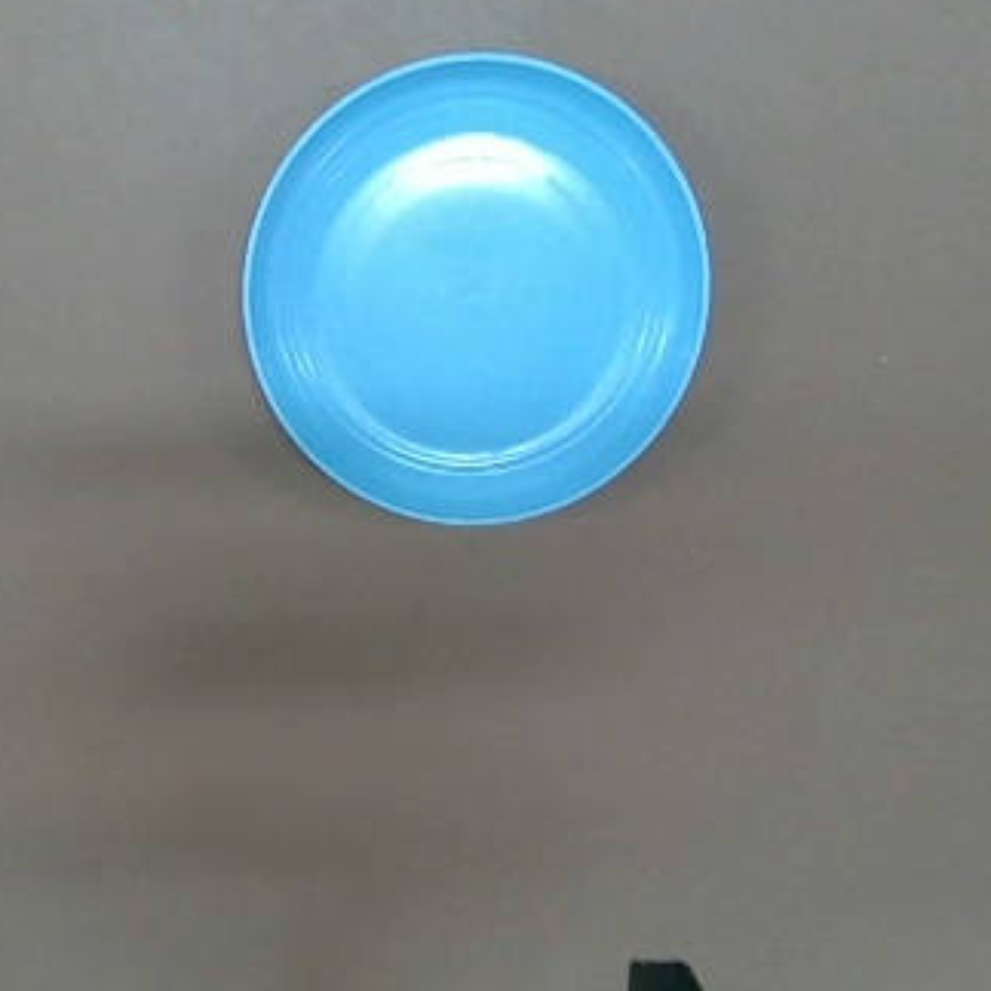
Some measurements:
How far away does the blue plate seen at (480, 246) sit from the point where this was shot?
515 millimeters.

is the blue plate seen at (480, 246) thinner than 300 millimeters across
Yes.

